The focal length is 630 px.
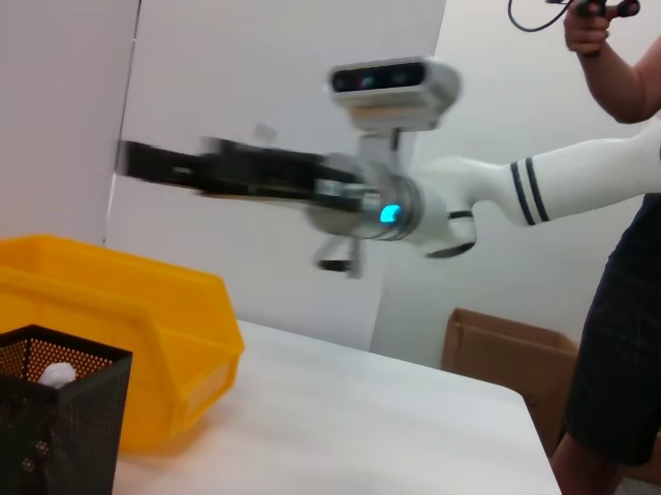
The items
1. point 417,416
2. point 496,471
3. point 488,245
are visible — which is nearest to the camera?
point 496,471

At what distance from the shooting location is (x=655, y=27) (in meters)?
2.47

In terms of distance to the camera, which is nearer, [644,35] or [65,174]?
[65,174]

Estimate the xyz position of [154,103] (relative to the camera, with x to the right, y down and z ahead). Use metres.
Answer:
(-0.227, -0.197, 0.849)

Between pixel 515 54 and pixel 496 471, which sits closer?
pixel 496 471

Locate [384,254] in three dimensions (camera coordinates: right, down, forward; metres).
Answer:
(0.083, 0.005, 0.851)

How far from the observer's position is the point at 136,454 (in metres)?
0.47

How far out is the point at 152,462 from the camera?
0.47 m

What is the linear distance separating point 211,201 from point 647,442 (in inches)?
36.80

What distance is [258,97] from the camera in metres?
0.84

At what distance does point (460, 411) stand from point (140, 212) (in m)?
0.50

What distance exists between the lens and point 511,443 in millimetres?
635

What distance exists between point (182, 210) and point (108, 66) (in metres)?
0.20

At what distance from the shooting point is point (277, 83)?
32.74 inches

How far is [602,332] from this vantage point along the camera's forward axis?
121.0cm

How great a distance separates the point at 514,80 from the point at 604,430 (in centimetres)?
178.4

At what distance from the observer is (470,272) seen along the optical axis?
280.4 centimetres

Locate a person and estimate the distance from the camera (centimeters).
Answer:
(620, 310), 118.0 centimeters
